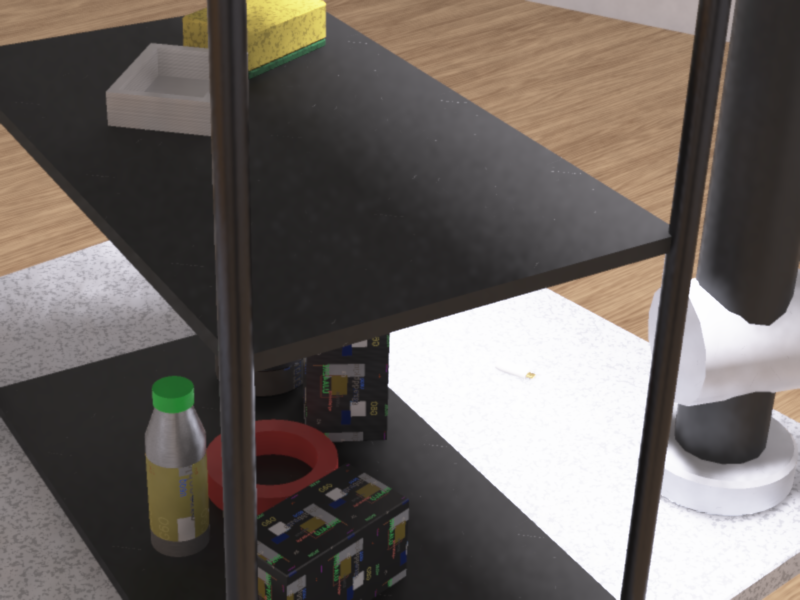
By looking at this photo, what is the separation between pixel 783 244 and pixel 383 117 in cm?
31.9

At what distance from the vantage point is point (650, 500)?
3.525 ft

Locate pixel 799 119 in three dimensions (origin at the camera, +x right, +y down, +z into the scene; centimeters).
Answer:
(29.0, -13.1, 111.4)

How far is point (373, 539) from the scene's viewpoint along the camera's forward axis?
1.112 metres

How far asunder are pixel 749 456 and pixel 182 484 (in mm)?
467

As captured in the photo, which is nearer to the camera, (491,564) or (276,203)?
(276,203)

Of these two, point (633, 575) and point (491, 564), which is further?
point (491, 564)

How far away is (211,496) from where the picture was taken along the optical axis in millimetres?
1236

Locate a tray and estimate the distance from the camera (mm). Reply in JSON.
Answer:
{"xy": [163, 78], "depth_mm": 1172}

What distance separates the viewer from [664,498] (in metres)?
1.279

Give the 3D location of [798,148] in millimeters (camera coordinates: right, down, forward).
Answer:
(292, -111, 1126)

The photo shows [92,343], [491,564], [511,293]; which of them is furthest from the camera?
[92,343]

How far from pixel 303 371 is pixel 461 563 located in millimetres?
256

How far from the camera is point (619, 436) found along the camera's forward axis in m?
1.356

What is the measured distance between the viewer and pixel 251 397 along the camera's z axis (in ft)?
2.757

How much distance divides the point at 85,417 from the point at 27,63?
0.318 m

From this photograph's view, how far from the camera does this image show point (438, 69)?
12.897 ft

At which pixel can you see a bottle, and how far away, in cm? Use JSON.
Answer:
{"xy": [177, 470], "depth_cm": 113.6}

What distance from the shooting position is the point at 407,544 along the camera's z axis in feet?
3.930
